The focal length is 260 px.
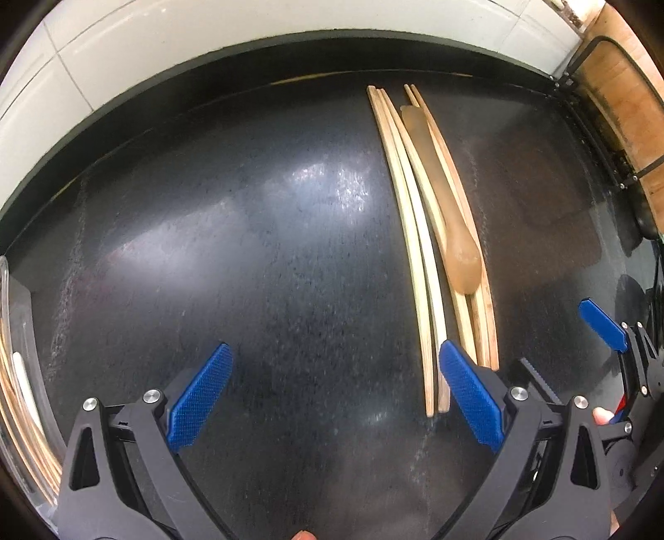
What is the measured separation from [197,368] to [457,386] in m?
0.10

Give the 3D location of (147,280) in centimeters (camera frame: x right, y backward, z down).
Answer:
(-10.4, -11.8, 0.4)

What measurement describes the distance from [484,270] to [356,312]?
84 millimetres

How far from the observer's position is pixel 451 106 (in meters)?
0.18

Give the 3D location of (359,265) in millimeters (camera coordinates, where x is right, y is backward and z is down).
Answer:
(14, -132, -4)

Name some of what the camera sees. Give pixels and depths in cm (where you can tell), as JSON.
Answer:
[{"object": "clear container", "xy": [15, 398]}, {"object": "tan spoon", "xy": [458, 245], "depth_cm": 13.0}]

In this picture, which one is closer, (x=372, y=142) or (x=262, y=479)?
(x=262, y=479)

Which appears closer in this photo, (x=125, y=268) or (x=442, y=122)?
(x=125, y=268)

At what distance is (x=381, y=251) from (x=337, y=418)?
90mm

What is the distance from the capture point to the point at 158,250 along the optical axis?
122mm

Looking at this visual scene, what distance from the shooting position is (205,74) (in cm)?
12.4

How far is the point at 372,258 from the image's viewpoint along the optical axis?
0.440 feet

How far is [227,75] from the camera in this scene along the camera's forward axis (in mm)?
133

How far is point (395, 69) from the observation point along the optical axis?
178 millimetres

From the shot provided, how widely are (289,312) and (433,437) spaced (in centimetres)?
10.7

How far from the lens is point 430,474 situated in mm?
108

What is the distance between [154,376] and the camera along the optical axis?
4.18 inches

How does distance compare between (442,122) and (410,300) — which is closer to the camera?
(410,300)
